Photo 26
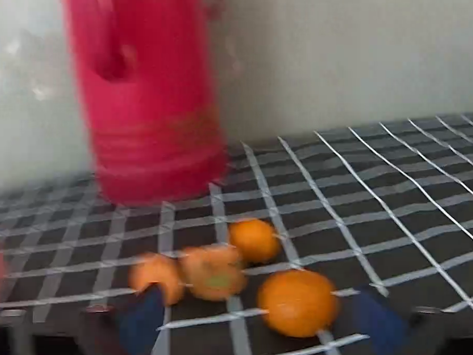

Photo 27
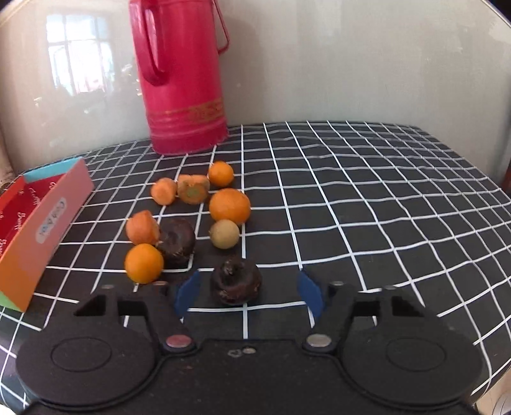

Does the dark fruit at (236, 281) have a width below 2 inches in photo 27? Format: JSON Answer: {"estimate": true}
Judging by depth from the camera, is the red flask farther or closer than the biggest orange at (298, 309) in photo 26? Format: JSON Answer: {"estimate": "farther"}
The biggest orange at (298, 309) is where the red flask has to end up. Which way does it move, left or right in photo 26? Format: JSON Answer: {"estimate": "right"}
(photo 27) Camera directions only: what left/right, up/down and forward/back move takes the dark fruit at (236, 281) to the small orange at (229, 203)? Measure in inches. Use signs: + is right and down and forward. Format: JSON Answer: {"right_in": -0.4, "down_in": -2.2, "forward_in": 2.1}
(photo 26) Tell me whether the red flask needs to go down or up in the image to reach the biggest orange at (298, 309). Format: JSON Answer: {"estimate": "down"}
